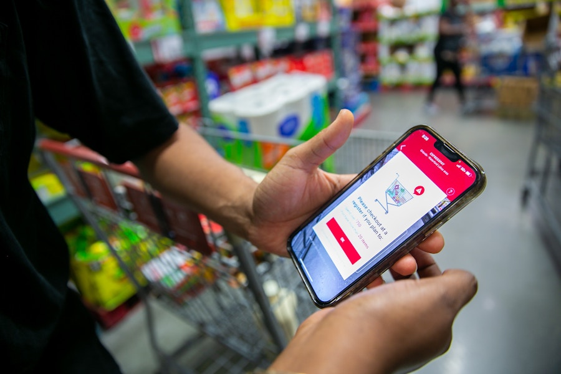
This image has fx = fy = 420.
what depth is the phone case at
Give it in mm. About 262 millimetres
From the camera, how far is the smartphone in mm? About 279 millimetres
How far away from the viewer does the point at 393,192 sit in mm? About 281 millimetres
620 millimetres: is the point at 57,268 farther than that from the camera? No
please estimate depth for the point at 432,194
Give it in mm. About 264 millimetres
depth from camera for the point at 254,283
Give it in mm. About 365 millimetres
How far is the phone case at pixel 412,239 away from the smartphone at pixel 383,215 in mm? About 26 millimetres
